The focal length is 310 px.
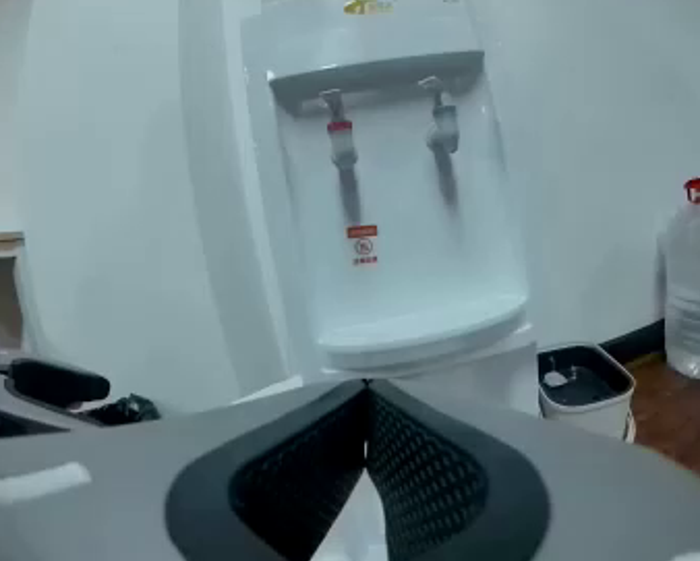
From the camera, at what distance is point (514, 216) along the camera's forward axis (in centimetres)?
30.4

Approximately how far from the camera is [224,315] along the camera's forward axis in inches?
22.15

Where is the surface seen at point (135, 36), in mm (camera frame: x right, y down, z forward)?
(-431, -449, 432)

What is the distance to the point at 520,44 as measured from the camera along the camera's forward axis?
560mm

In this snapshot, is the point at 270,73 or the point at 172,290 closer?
the point at 270,73

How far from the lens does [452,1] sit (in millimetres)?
249

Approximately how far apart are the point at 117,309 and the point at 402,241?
557 mm

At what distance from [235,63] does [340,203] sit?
23.08 inches

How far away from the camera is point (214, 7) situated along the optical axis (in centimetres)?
55.4

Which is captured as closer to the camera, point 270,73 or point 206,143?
point 270,73

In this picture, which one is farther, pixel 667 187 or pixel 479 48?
pixel 667 187

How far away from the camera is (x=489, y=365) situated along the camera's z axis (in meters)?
0.37

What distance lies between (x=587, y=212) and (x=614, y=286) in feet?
0.74

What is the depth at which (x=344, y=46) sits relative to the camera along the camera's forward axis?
0.27 meters

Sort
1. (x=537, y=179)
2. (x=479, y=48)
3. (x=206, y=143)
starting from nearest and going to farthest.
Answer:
(x=479, y=48)
(x=206, y=143)
(x=537, y=179)

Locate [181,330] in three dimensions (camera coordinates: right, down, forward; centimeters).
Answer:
(-30.8, 9.7, 54.8)

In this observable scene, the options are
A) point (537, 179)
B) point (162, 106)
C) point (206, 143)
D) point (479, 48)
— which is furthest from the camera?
point (537, 179)

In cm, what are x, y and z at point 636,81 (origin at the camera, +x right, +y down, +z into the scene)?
(80.0, -52.8, 54.8)

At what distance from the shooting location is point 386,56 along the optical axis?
0.27 metres

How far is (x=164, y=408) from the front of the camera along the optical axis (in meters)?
0.58

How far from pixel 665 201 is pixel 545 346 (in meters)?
0.56

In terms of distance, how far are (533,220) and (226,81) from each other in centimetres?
72.4

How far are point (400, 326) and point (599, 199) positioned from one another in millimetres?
688
